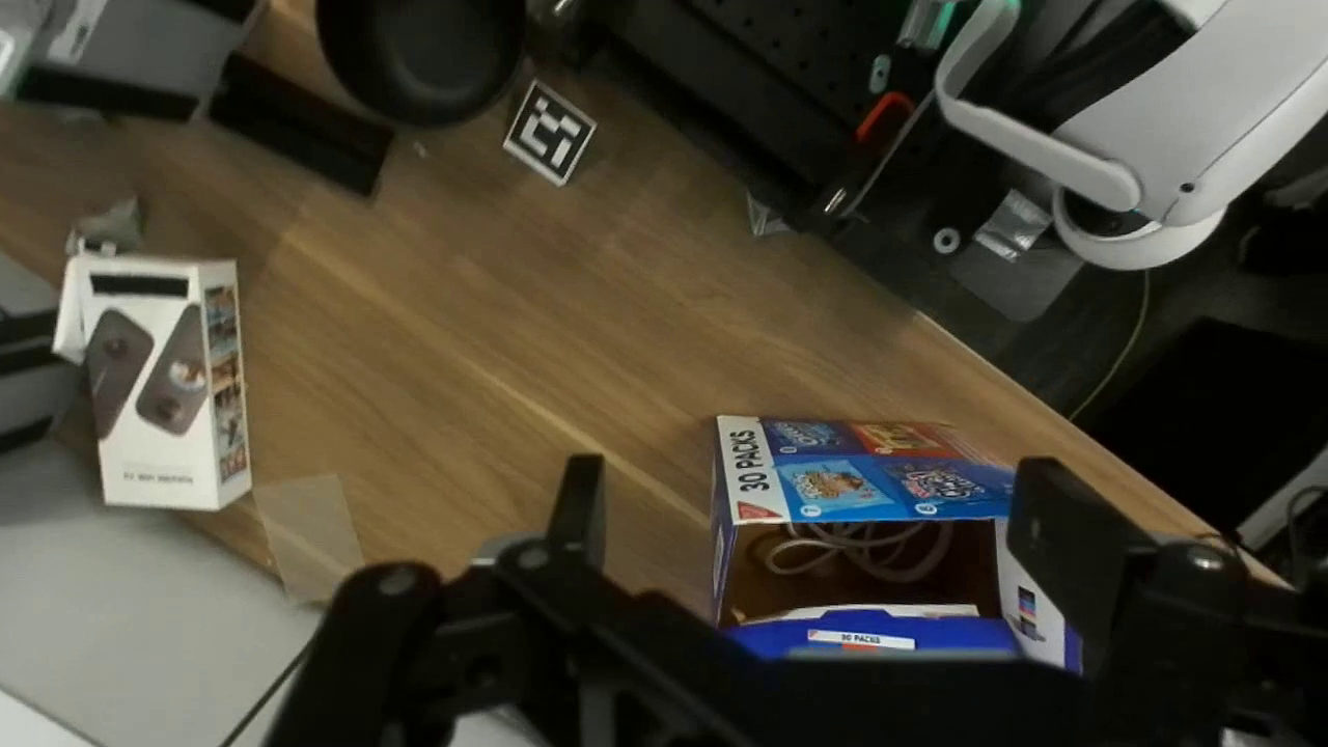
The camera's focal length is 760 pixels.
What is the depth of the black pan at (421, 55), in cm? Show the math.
True size ≈ 15.3 cm
Edges: (328, 62), (519, 62)
Size in pixels = 519 - 328 = 191 px
Distance = focal length · true size / size in pixels = 760 · 15.3 / 191 = 60.9 cm
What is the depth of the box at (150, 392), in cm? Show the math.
True size ≈ 23.8 cm
Edges: (141, 257), (159, 506)
Size in pixels = √((159 - 141)² + (506 - 257)²) = 250 px
Distance = focal length · true size / size in pixels = 760 · 23.8 / 250 = 72.4 cm
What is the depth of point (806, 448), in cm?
64.7
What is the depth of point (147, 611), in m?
0.701
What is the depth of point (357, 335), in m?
0.745
